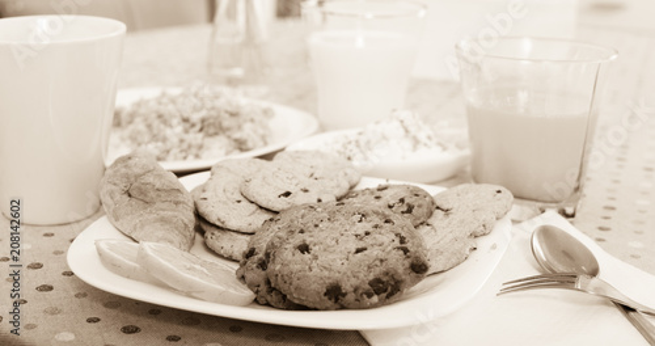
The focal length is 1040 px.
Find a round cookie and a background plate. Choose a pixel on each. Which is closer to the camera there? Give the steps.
Round cookie: at (345, 257), depth ≈ 50.8 cm
Background plate: at (279, 125), depth ≈ 82.5 cm
Comparison: 50.8 < 82.5
Closer to the camera: round cookie
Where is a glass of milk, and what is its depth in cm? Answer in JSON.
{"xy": [532, 114], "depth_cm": 67.8}
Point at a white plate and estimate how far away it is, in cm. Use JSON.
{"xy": [377, 317], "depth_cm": 49.1}
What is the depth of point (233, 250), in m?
0.558
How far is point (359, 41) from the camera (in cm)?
84.8
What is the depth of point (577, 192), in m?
0.674
